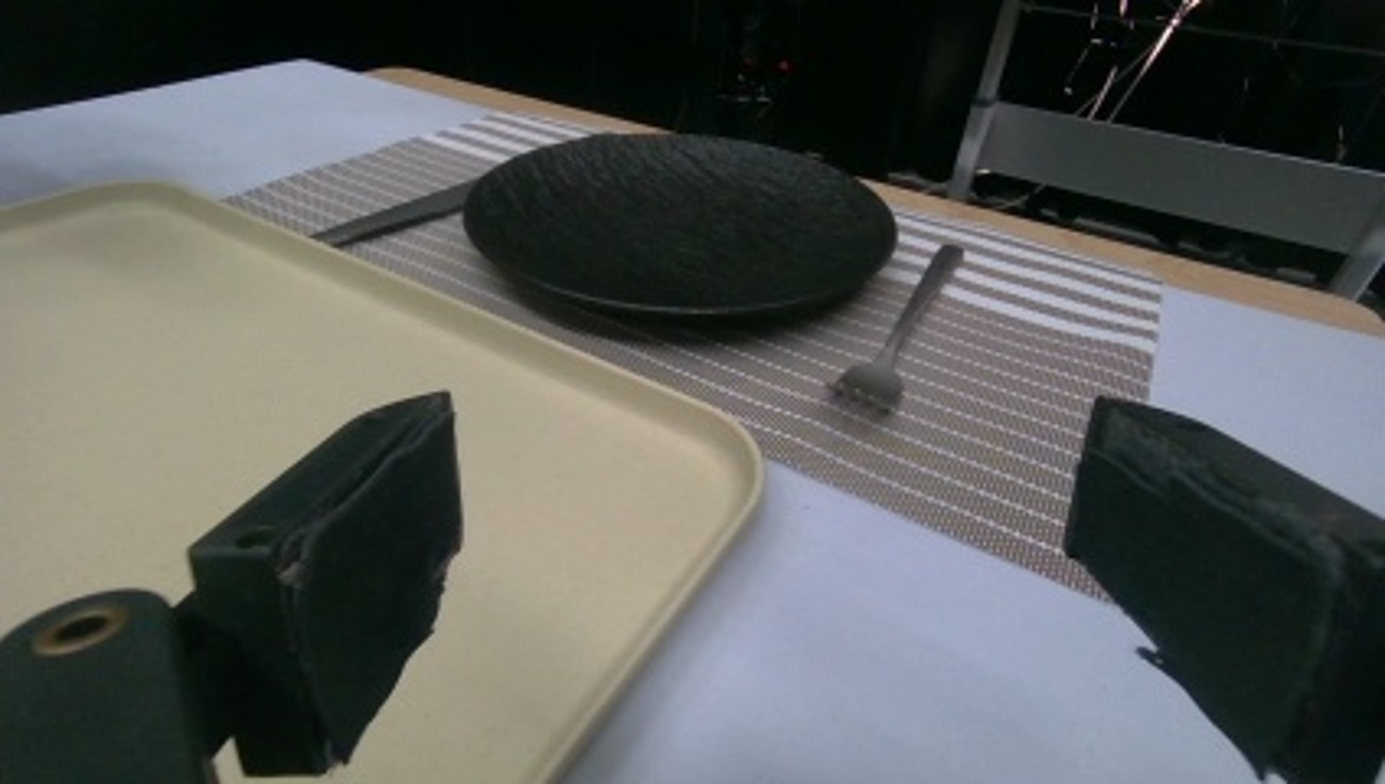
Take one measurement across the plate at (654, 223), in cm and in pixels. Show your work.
Physical size ≈ 20.1 cm
Opposite edges: (465, 225), (893, 225)
Size in the image = 893 − 465 = 428 px
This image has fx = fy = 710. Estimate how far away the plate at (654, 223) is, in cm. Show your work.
Depth = focal length × physical size / size in the image = 710 × 20.1 / 428 = 33.3 cm
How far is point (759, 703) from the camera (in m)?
0.170
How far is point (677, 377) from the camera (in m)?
0.273
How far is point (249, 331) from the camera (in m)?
0.278
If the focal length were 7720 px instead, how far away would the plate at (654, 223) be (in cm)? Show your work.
Depth = focal length × physical size / size in the image = 7720 × 20.1 / 428 = 362.6 cm
